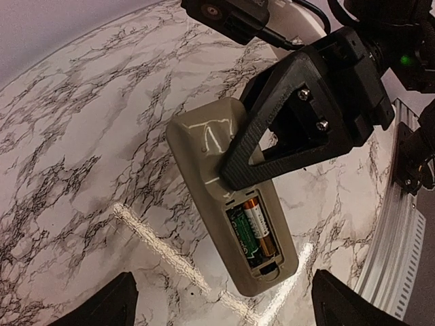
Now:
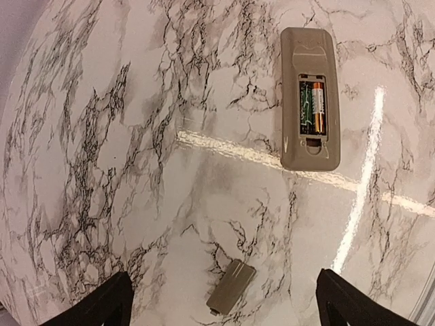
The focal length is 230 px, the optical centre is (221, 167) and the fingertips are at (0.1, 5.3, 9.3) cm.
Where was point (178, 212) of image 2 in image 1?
[81, 294]
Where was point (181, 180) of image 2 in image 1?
[93, 274]
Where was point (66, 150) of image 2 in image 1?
[18, 188]
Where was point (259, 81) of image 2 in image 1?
[182, 231]
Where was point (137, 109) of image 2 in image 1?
[87, 199]
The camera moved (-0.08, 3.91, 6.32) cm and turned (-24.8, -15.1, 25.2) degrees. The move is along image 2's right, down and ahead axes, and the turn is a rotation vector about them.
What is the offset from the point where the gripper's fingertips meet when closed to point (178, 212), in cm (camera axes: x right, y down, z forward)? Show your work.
In image 1: (81, 294)
Lens distortion: too large to triangulate
Depth: about 21.0 cm
Right of the camera: about -4.1 cm
Down from the camera: about 4.2 cm
From the fingertips = (right, down, depth) - fingertips = (-4.1, 4.2, 21.0) - (0.1, 5.3, 9.3) = (-4.2, -1.1, 11.7) cm
Between the fingers? no
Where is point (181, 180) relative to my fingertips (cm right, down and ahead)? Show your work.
In image 1: (93, 274)
Lens distortion: too large to triangulate
Depth: about 21.1 cm
Right of the camera = (x - centre x) * depth / focal length = (181 - 221) * 21.1 / 230 = -3.7 cm
Down from the camera = (y - centre y) * depth / focal length = (180 - 167) * 21.1 / 230 = 1.2 cm
From the fingertips = (right, down, depth) - fingertips = (-3.7, 1.2, 21.1) - (0.1, 5.3, 9.3) = (-3.8, -4.1, 11.8) cm
Between the fingers? no
